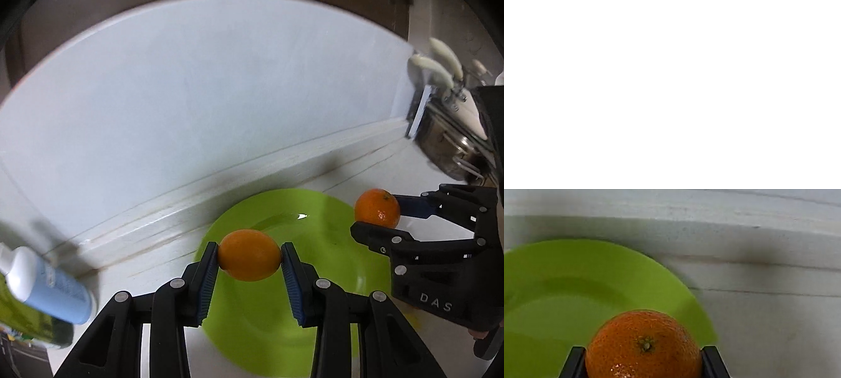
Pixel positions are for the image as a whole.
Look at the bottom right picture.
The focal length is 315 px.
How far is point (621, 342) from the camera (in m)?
0.10
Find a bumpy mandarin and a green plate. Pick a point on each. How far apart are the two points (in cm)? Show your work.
Bumpy mandarin: pixel (642, 366), depth ≈ 9.5 cm
Green plate: pixel (536, 317), depth ≈ 22.4 cm
Offset across the image ≈ 8.0 cm
Depth offset = 22.4 - 9.5 = 12.9 cm
Distance = √(offset across the image² + depth offset²) = √(8.0² + 12.9²) = 15.2 cm
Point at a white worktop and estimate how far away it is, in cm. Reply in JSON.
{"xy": [816, 327], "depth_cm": 22.0}
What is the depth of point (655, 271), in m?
0.23
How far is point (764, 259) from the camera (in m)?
0.25
